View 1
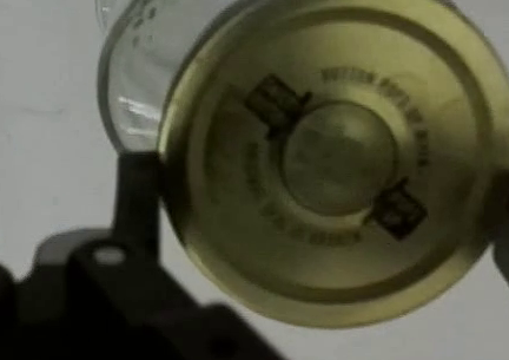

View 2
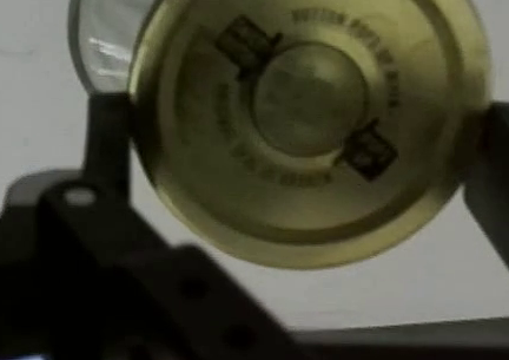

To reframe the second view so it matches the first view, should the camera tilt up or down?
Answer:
Up.
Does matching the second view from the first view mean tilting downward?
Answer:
Yes.
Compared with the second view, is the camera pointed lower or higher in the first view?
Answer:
Higher.
